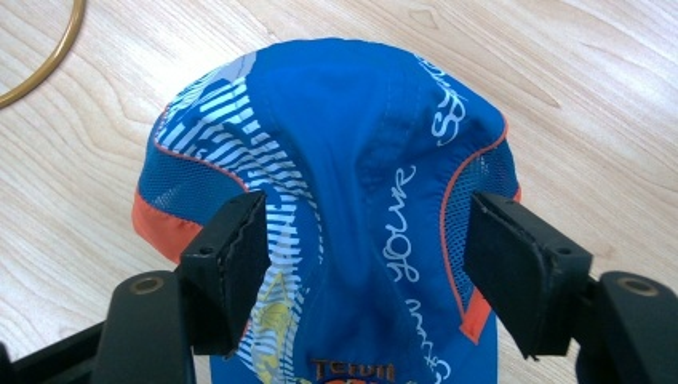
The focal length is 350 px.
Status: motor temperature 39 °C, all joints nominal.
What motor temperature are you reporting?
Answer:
39 °C
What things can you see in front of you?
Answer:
I can see a blue cap, part of a curved gold-coloured object, a light wood-grain surface and my black gripper fingers.
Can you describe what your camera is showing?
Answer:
A blue fabric cap with orange trim, mesh panels and white printed writing lies on a light wood-grain surface, with two black gripper fingers reaching in from the sides.
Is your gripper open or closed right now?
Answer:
My gripper is open, with its two fingers spread well apart.
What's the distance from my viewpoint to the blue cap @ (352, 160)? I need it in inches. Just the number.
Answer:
4.0
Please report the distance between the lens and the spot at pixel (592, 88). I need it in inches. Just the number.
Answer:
8.7
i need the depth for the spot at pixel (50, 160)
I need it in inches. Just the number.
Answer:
8.1
